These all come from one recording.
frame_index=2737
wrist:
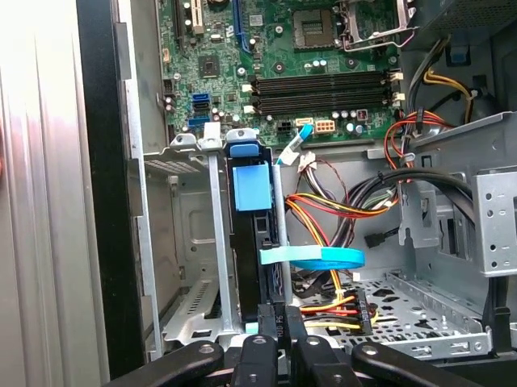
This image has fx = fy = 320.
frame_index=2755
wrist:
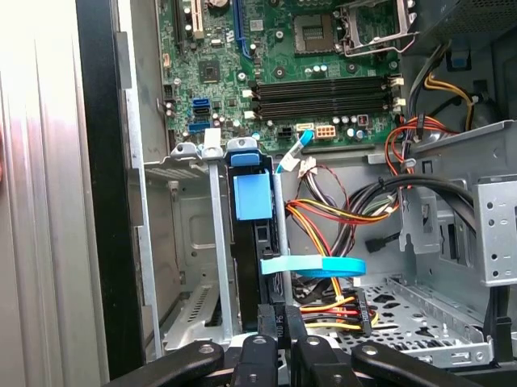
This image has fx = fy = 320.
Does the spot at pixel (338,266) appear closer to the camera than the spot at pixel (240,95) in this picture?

yes

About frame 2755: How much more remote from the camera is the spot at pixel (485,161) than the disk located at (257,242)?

about 0.030m

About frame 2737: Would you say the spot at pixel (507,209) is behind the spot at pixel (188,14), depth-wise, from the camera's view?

no

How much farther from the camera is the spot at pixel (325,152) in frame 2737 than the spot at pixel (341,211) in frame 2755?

0.075m

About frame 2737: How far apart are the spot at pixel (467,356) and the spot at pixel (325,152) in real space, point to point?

about 0.219m

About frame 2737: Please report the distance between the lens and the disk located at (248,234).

about 0.192m

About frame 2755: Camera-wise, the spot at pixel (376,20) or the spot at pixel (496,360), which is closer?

the spot at pixel (496,360)

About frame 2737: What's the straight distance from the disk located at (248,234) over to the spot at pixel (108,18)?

about 0.142m

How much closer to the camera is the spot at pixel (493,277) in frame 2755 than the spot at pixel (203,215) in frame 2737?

0.157m

